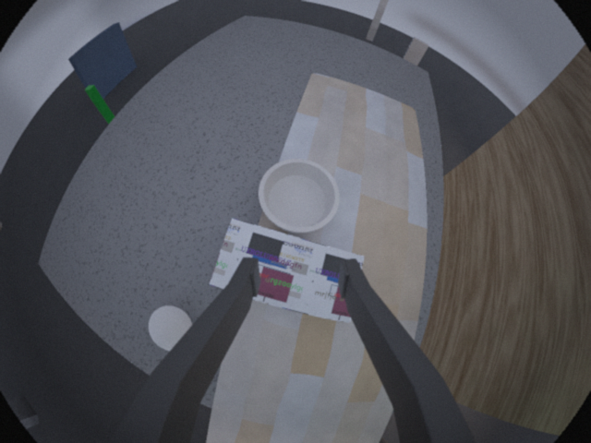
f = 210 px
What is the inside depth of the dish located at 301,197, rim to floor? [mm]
19 mm
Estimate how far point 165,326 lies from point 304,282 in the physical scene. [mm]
124 mm
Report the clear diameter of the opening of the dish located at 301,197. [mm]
72 mm
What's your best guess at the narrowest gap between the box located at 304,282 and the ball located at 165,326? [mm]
40 mm
